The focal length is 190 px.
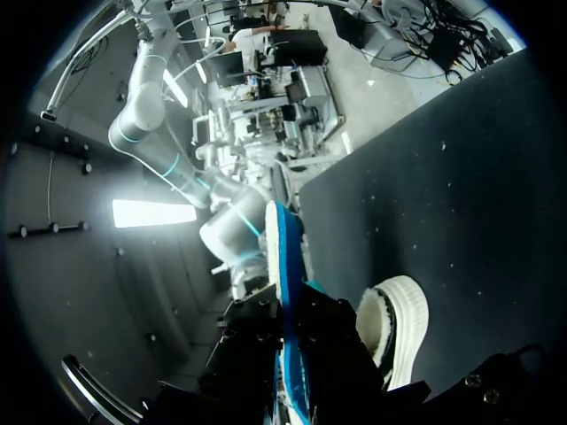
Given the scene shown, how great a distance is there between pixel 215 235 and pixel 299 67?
199.8 centimetres

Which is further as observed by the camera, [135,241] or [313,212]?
[135,241]

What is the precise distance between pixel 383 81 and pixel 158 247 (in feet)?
12.20

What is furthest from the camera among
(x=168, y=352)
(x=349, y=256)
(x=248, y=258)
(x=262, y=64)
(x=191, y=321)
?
(x=191, y=321)

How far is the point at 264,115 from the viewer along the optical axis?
3.34m

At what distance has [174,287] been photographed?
9.692 ft

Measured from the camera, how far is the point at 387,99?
2.960 ft

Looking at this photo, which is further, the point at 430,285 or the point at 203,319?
the point at 203,319

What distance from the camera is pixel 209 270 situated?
14.936ft

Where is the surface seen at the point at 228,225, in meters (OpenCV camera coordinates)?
(-0.117, 0.015, 0.351)

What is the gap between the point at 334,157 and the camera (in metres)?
1.40

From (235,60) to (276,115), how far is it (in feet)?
6.58

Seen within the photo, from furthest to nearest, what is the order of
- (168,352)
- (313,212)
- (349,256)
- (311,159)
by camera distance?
(168,352) > (311,159) > (313,212) > (349,256)

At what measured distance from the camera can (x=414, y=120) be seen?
0.384 ft

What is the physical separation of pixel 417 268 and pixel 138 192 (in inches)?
130.76

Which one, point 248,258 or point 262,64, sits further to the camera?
point 262,64

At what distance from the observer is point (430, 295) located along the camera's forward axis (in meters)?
0.13

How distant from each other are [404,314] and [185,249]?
4285mm

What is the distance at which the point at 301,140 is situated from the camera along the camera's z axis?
300.0 cm

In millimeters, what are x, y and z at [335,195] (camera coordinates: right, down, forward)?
(91, -44, 357)

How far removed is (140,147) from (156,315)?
3097 millimetres

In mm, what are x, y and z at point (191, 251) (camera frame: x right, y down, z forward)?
(-2237, 790, 3882)

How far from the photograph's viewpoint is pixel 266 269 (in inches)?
13.10
